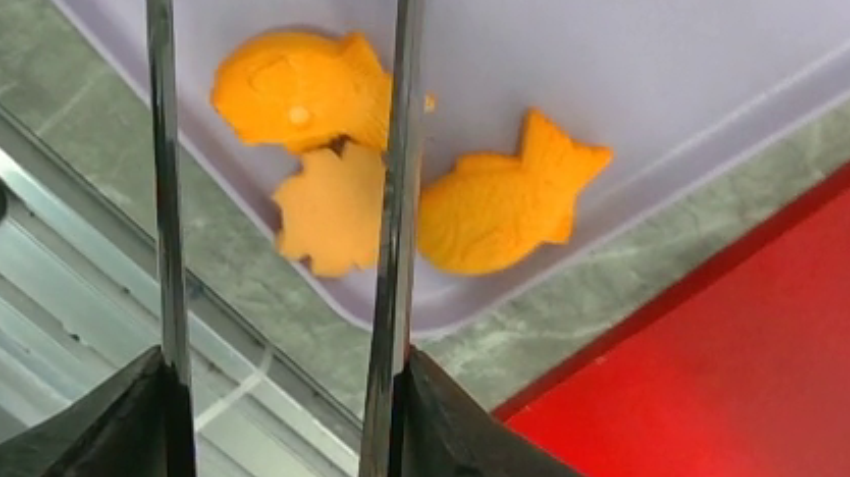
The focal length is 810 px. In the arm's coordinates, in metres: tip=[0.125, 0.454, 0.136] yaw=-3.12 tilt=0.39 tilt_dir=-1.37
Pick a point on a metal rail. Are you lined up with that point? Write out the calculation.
Metal rail: at (58, 292)
Going straight down, the gripper lands at: (326, 165)
Gap right in the picture ~ -0.097 m
Gap up in the picture ~ -0.057 m
Picture right, in the arm's axes = (cos(yaw), sin(yaw)) = (cos(-3.12), sin(-3.12)) = (-1.000, -0.022)
Picture up, in the arm's axes = (-sin(yaw), cos(yaw)) = (0.022, -1.000)
Move = gap right * picture right + gap up * picture up = -0.097 * (-1.000, -0.022) + (-0.057) * (0.022, -1.000) = (0.096, 0.059) m
Target = tip + move = (0.125, 0.454) + (0.096, 0.059) = (0.221, 0.513) m
Length of the move = sqrt(0.096**2 + 0.059**2) = 0.113 m
Lined up (within 0.02 m)? 0.113 >= 0.02, so no
